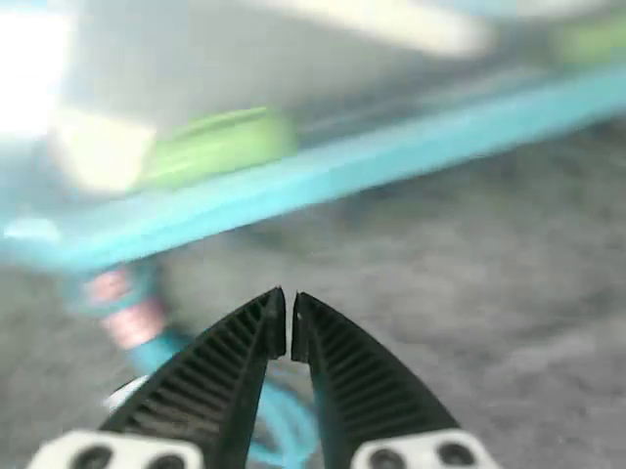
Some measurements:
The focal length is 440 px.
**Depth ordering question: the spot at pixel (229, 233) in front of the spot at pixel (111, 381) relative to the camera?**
yes

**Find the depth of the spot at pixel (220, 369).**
The spot at pixel (220, 369) sits about 100 millimetres away.

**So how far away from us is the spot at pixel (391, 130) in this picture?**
It's roughly 138 millimetres from the lens.

